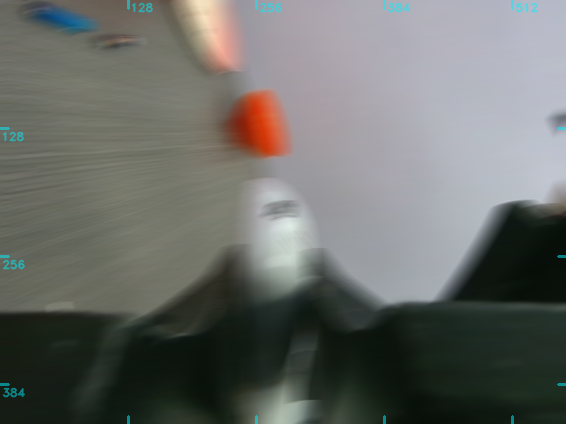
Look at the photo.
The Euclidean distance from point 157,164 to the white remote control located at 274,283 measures 283 millimetres.
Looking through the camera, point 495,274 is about 159 millimetres away.
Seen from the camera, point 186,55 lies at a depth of 451 millimetres.
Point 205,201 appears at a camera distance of 416 millimetres.
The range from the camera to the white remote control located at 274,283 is 88 millimetres.
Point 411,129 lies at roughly 663 millimetres from the camera.
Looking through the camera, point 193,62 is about 468 millimetres away.
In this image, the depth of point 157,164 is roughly 336 millimetres.
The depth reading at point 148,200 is 310 millimetres.
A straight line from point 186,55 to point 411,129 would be 431 millimetres long.
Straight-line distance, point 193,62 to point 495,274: 446 millimetres.
